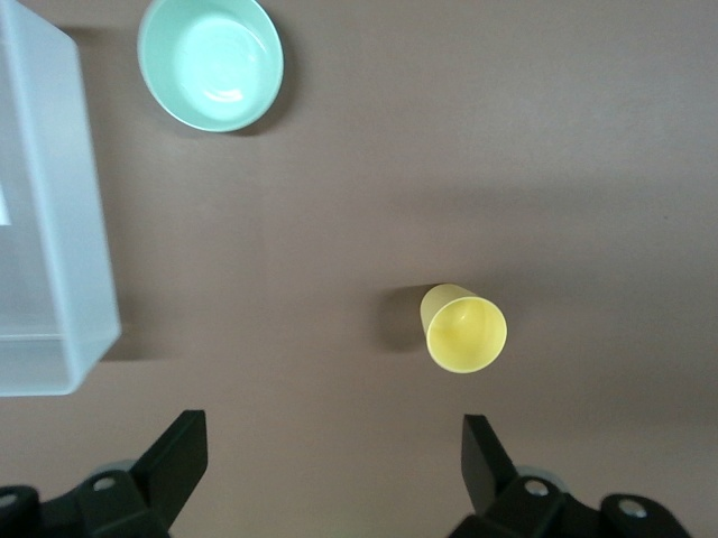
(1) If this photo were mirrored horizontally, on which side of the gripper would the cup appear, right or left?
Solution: left
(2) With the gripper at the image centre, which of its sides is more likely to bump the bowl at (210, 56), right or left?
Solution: left
